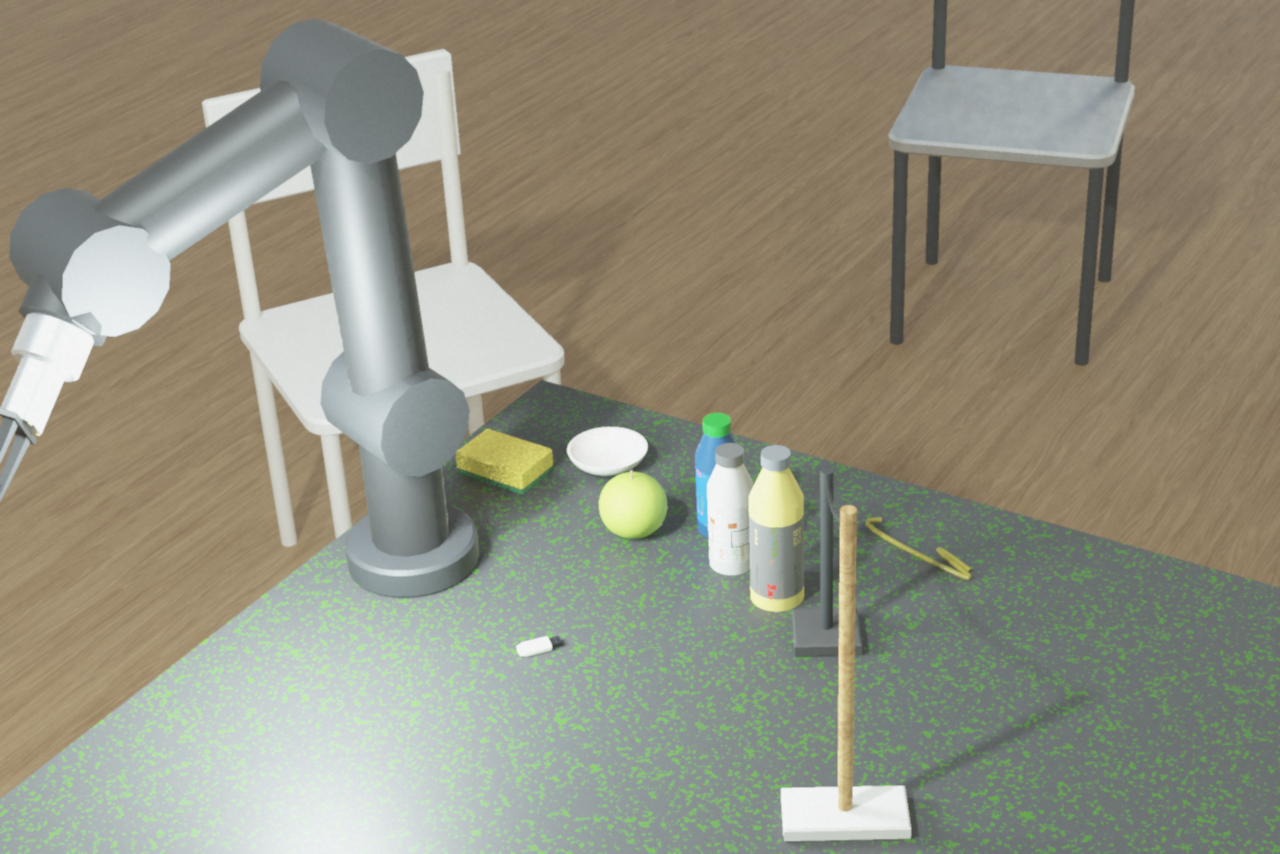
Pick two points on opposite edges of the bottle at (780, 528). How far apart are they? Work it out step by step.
Real size ≈ 5.5 cm
Edge pixels: (749, 528), (803, 528)
Size in pixels = 803 - 749 = 54 px
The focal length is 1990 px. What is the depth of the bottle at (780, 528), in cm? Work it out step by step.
Depth = focal length · real size / size in pixels = 1990 · 5.5 / 54 = 202.7 cm
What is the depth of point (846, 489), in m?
2.279
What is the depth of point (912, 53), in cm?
557.7
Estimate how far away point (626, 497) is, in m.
2.173
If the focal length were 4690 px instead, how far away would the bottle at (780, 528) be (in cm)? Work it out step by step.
Depth = focal length · real size / size in pixels = 4690 · 5.5 / 54 = 477.7 cm
